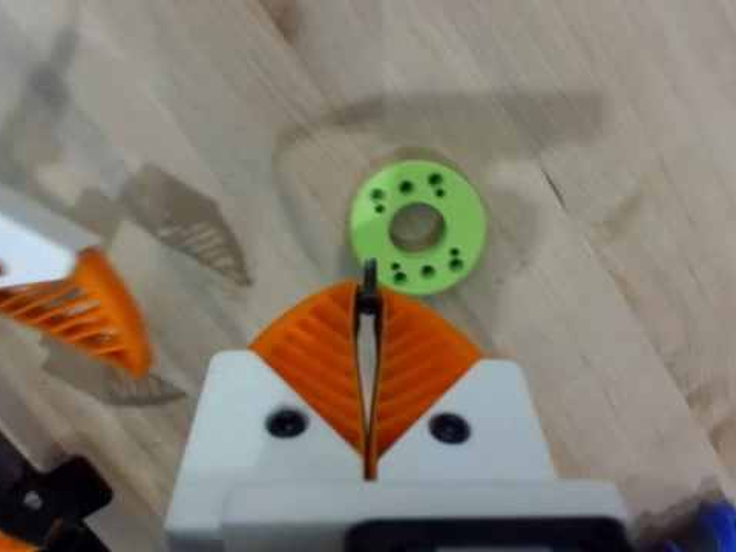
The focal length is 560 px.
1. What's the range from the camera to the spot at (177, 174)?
About 37.7 centimeters.
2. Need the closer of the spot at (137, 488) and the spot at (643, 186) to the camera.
The spot at (643, 186).
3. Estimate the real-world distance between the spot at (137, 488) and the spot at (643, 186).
About 43.7 centimeters.
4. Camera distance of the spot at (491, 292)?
About 39.6 centimeters.
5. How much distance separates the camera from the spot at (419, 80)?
About 36.0 centimeters.
